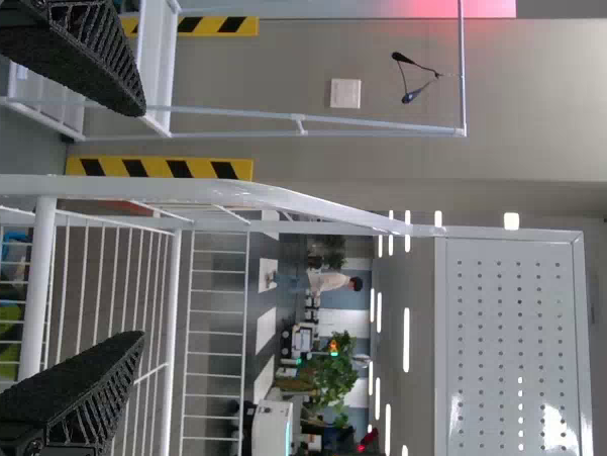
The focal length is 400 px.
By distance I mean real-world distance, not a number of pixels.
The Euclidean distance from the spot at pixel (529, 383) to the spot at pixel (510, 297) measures 10.7 centimeters.
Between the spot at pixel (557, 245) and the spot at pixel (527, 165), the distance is 116.4 centimeters.
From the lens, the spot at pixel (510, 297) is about 49.8 centimeters away.
